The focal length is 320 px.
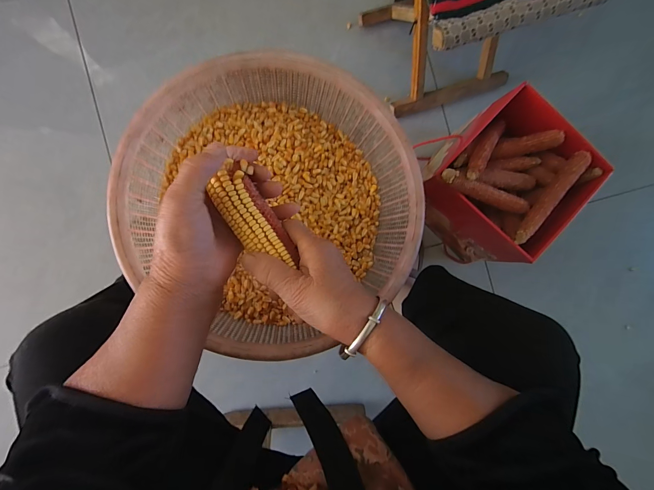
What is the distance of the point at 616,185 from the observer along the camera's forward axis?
3.331 feet

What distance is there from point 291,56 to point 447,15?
30.1 centimetres

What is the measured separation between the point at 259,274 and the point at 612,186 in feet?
4.171

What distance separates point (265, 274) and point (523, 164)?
549 millimetres

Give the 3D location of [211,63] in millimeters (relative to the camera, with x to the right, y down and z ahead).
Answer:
(-135, -212, 369)

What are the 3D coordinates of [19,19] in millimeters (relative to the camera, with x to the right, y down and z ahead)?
(-672, -494, 689)

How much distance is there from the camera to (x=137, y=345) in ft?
0.778

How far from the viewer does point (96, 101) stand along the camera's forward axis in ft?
2.353

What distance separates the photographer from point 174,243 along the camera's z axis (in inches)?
9.36

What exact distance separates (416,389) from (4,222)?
2.978 feet

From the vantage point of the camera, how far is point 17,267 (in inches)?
27.92

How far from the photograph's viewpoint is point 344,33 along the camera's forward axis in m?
0.763

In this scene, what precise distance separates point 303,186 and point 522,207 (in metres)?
0.390

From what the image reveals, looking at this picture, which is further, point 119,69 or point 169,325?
point 119,69

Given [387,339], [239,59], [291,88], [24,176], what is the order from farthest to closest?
[24,176] > [291,88] > [239,59] > [387,339]

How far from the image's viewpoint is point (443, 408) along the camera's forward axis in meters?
0.243

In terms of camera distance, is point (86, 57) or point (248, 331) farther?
point (86, 57)

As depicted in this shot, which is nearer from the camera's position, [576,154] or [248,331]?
[248,331]

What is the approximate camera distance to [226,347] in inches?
14.11

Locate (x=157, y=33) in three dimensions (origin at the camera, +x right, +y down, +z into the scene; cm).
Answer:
(-39.4, -49.3, 73.3)

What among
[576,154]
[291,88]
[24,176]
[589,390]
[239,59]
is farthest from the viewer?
[589,390]

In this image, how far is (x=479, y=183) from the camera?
525 millimetres

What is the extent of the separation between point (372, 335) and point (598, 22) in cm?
126.4
